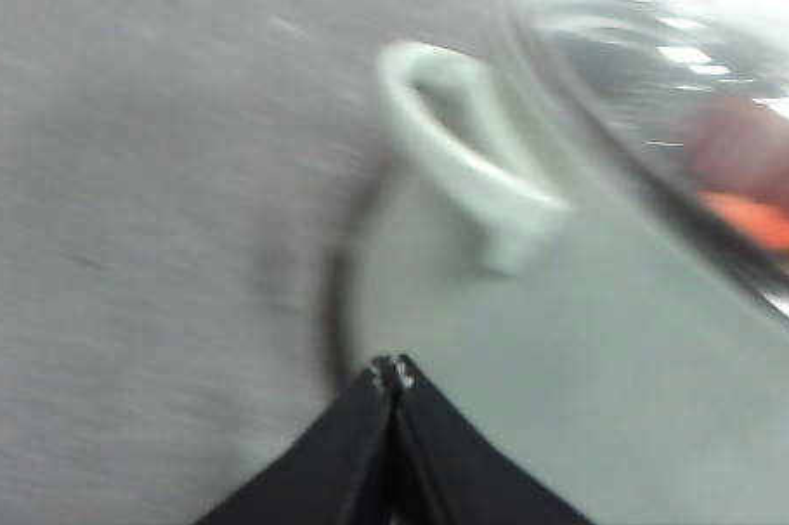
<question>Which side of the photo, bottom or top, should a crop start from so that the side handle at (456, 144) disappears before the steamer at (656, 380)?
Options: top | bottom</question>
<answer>top</answer>
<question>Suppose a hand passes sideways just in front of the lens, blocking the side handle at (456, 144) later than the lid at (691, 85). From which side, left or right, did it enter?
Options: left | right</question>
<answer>right</answer>
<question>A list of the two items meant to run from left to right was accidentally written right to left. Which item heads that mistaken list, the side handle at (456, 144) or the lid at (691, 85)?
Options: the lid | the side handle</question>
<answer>the lid</answer>
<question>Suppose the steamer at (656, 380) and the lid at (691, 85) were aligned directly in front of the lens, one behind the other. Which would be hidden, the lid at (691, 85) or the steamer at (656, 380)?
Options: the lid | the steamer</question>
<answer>the lid</answer>
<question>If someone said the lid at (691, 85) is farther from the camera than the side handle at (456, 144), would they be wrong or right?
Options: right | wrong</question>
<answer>right</answer>
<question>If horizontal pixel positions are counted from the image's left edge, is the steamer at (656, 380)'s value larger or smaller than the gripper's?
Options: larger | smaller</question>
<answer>larger</answer>
